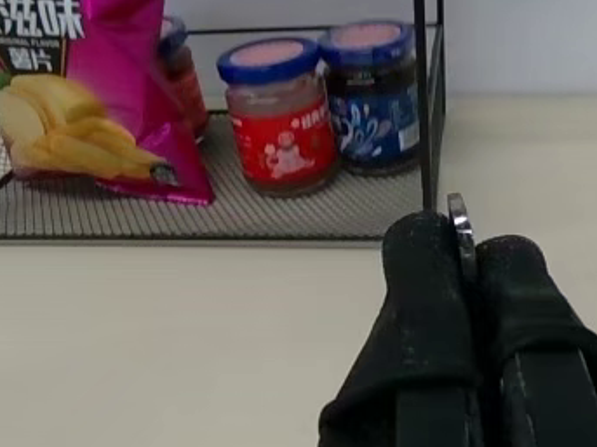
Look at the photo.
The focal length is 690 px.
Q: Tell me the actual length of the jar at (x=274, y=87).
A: 9.2 cm.
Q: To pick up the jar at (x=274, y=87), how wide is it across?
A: 5.5 cm.
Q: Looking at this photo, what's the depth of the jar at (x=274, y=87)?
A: 38.2 cm.
